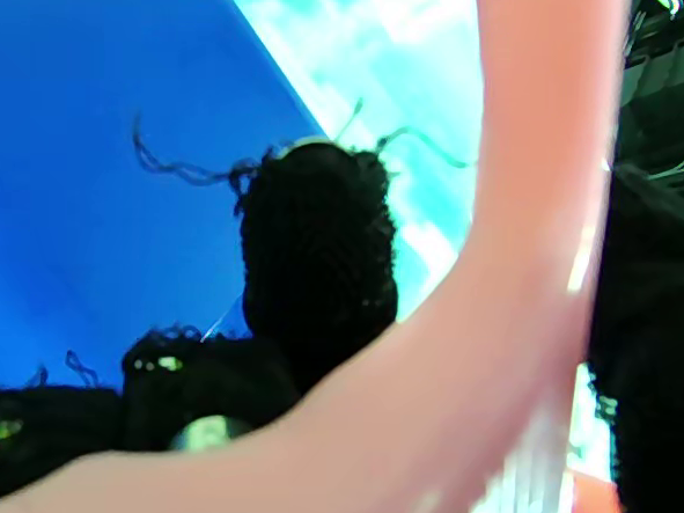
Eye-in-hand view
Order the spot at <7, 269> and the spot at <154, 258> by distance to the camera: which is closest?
the spot at <7, 269>

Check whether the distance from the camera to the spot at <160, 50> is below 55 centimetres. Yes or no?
yes

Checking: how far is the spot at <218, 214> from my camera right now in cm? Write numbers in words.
twenty-six centimetres

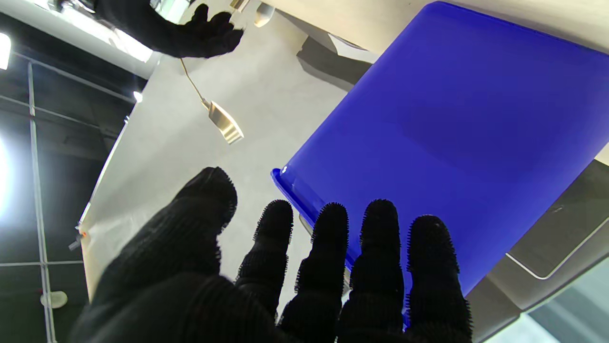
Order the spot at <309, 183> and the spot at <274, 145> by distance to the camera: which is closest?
the spot at <309, 183>

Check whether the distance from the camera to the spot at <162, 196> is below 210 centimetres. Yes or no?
yes

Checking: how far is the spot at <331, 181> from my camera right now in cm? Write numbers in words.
twenty-seven centimetres

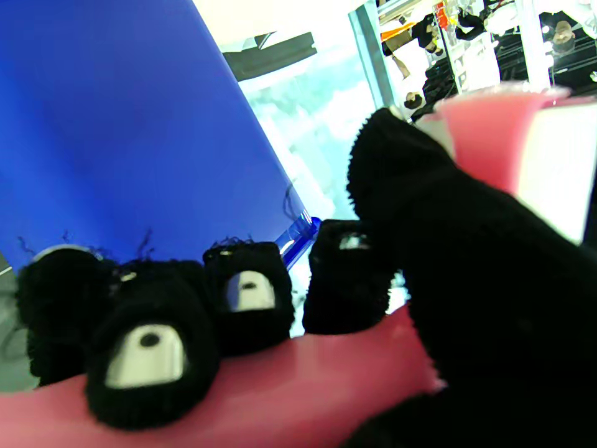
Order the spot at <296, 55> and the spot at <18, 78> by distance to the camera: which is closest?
the spot at <18, 78>

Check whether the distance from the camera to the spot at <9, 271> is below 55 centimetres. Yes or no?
yes

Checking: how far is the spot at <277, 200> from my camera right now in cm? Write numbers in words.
thirty centimetres

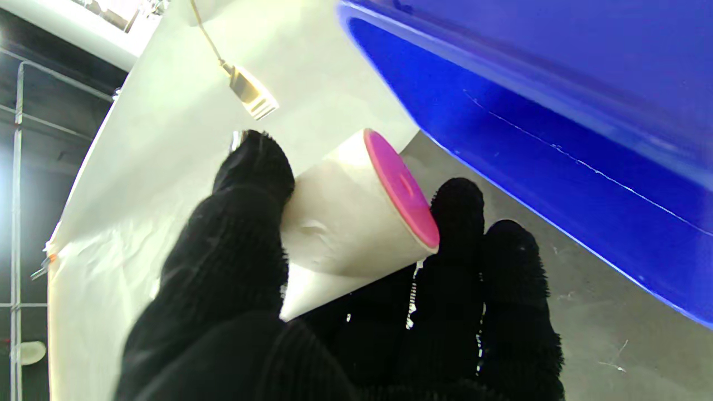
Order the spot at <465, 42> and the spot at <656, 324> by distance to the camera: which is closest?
the spot at <465, 42>

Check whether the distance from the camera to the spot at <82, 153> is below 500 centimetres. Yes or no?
yes

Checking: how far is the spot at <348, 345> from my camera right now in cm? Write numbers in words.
eleven centimetres

